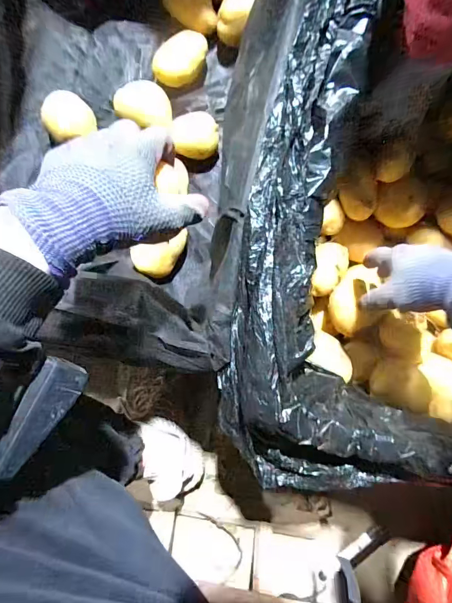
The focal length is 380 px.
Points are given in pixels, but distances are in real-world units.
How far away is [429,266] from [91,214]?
0.284m

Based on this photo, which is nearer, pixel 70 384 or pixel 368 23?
pixel 70 384

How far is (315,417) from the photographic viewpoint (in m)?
0.321

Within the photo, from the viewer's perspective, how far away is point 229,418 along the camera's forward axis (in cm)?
35.5

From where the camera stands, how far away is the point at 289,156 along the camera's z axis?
0.318 meters

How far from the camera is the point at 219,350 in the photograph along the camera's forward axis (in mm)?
346

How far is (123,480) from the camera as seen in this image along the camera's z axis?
393mm

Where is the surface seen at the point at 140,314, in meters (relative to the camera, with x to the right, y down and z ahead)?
(-0.077, 0.012, 0.347)

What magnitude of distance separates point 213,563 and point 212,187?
588mm

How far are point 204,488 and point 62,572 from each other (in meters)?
0.353

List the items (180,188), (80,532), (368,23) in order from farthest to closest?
1. (180,188)
2. (368,23)
3. (80,532)

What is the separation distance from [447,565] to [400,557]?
0.107 m

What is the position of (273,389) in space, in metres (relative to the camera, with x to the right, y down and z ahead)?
(0.038, 0.071, 0.309)

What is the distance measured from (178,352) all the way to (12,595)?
19.3 centimetres

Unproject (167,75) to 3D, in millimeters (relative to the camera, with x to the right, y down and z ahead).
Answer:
(-82, -316, 538)

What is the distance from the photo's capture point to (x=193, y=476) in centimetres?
54.7

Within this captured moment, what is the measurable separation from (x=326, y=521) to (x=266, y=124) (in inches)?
23.08

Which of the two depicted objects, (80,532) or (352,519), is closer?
(80,532)

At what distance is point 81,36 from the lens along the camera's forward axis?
0.548 meters

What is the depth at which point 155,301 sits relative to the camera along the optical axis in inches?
14.02

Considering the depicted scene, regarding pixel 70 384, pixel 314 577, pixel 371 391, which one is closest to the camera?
pixel 70 384

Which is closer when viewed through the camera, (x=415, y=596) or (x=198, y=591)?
(x=198, y=591)

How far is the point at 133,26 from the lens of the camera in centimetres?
55.3
